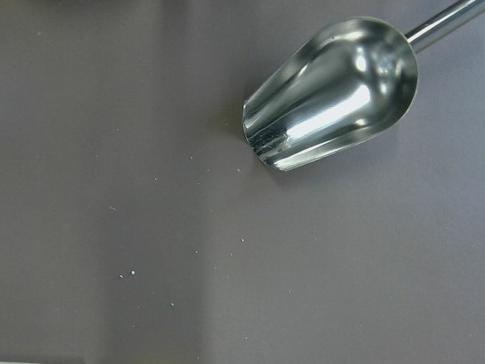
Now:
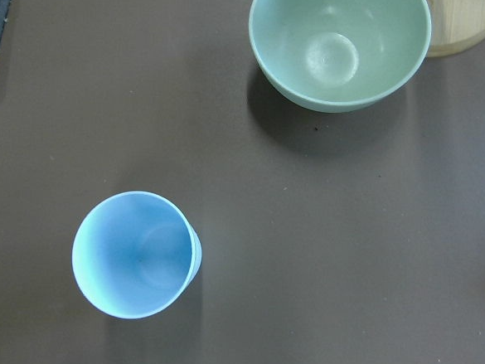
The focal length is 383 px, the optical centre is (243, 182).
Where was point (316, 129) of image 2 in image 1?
out of view
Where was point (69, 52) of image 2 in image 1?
out of view
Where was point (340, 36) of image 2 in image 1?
out of view
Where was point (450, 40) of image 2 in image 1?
out of view
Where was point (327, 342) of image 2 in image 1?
[66, 165]
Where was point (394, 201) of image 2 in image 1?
[133, 47]
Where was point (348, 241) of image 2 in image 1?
[90, 82]
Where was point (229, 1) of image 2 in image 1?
out of view
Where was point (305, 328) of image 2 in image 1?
[49, 154]
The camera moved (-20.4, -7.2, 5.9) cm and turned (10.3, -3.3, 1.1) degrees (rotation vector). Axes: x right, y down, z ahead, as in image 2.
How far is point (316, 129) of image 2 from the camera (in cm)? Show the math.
Same point in image 1: out of view, so can't triangulate
Depth ≈ 33.0 cm
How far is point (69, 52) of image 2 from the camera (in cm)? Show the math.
Same point in image 1: out of view, so can't triangulate
Depth ≈ 36.4 cm
